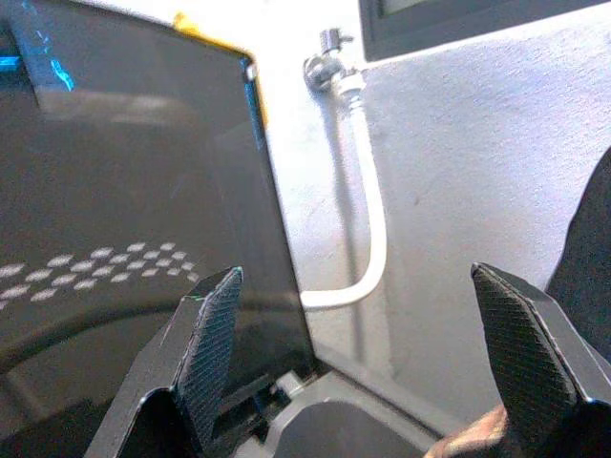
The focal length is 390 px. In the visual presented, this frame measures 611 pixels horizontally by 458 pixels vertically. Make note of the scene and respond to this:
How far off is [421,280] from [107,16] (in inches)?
21.30

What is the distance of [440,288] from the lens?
23.76 inches

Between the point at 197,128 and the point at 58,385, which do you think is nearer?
the point at 58,385

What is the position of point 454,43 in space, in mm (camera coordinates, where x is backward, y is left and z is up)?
(-530, -201, 253)

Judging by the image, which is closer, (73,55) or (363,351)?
(73,55)

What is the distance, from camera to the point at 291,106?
1.975 feet

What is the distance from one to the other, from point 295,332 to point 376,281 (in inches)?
7.48

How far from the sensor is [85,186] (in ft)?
0.690

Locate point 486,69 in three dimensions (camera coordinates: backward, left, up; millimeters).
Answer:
(-503, -233, 207)

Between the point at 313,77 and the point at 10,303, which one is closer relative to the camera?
the point at 10,303

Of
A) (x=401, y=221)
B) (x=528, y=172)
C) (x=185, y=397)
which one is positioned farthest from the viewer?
(x=401, y=221)

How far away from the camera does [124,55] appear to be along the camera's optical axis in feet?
0.739

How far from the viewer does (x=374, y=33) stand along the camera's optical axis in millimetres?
611

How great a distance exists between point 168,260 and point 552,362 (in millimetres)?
219

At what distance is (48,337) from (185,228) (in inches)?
3.77

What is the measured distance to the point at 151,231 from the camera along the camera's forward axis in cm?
23.9

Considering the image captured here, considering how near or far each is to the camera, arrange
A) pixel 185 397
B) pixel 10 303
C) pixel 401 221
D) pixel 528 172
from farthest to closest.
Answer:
1. pixel 401 221
2. pixel 528 172
3. pixel 10 303
4. pixel 185 397

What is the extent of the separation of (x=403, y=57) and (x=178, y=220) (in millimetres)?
473

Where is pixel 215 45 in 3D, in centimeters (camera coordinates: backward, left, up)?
(-27.4, 6.6, 12.9)

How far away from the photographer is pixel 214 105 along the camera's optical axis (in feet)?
0.912

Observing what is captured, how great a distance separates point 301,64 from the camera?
23.74 inches

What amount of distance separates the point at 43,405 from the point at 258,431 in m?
0.135

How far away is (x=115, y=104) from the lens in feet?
0.730
